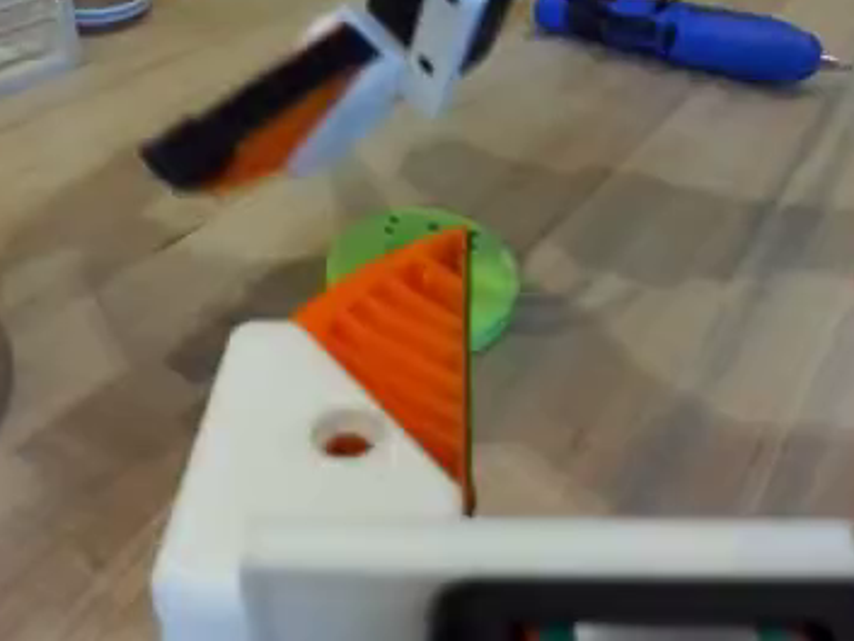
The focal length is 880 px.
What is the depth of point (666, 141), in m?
0.559
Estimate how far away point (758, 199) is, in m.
0.519
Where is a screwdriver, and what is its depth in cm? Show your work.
Position in the image: (681, 32)
Opposite edges: (673, 64), (687, 3)
Apparent size = √((687 − 673)² + (64 − 3)²) = 63 px
Real size ≈ 4.4 cm
Distance from the camera = focal length × real size ÷ apparent size = 880 × 4.4 ÷ 63 = 61.5 cm
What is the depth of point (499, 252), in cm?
41.8
